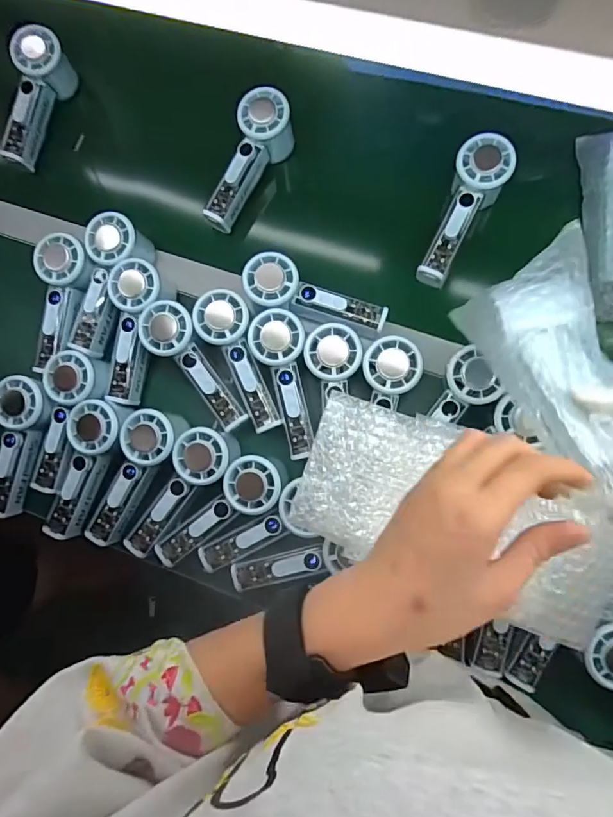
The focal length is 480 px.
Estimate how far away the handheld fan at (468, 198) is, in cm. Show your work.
Edges: (504, 136), (415, 277)
Actual size ~ 17.7 cm
Size in the image = sqrt((504 - 415)**2 + (277 - 136)**2) = 167 px
Distance = focal length * actual size / size in the image = 480 * 17.7 / 167 = 50.9 cm
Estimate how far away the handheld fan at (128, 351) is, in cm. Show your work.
Edges: (140, 258), (112, 401)
Actual size ~ 16.3 cm
Size in the image = sqrt((140 - 112)**2 + (401 - 258)**2) = 146 px
Distance = focal length * actual size / size in the image = 480 * 16.3 / 146 = 53.6 cm
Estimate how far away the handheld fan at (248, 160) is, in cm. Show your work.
Edges: (274, 88), (226, 234)
Actual size ~ 17.6 cm
Size in the image = sqrt((274 - 226)**2 + (234 - 88)**2) = 154 px
Distance = focal length * actual size / size in the image = 480 * 17.6 / 154 = 54.9 cm
